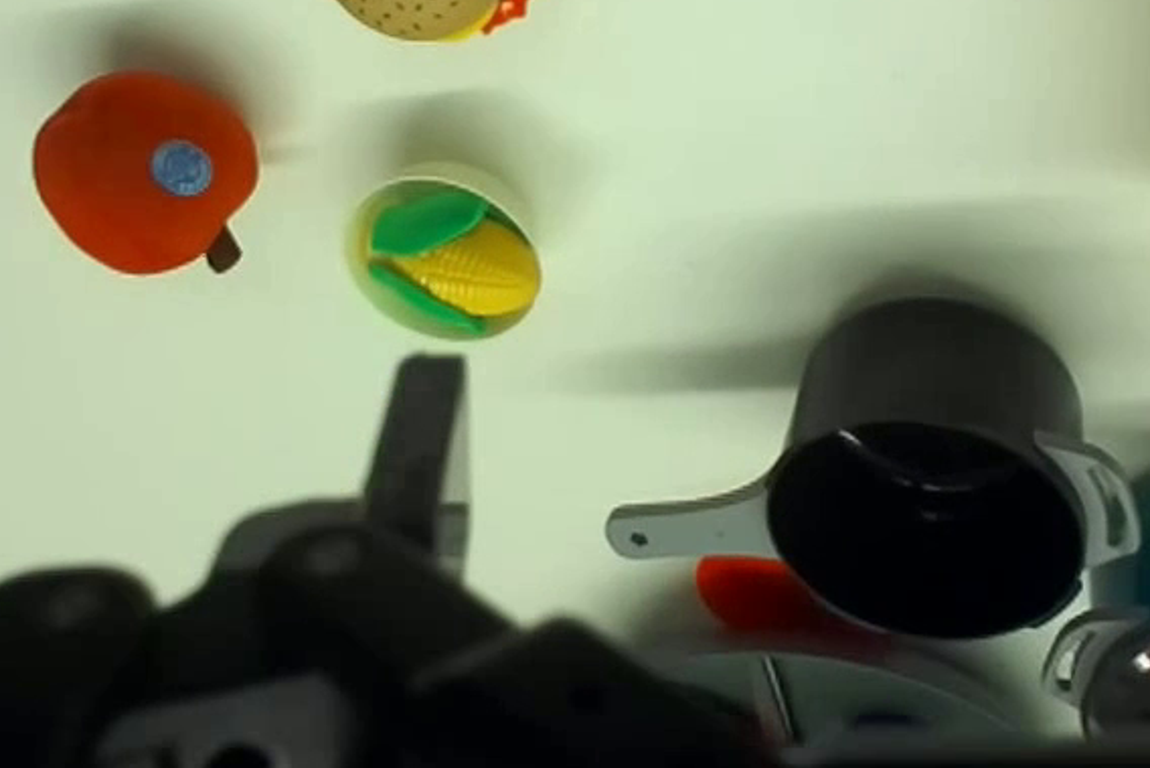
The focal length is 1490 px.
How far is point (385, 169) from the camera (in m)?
0.61
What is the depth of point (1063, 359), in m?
0.59
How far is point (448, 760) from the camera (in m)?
0.09
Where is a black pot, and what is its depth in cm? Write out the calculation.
Position in the image: (940, 509)
Opposite edges: (796, 404), (987, 635)
Size in pixels = sqrt((987 - 796)^2 + (635 - 404)^2) = 300 px
Actual size: about 11.9 cm
Distance from the camera = focal length * actual size / size in pixels = 1490 * 11.9 / 300 = 59.1 cm
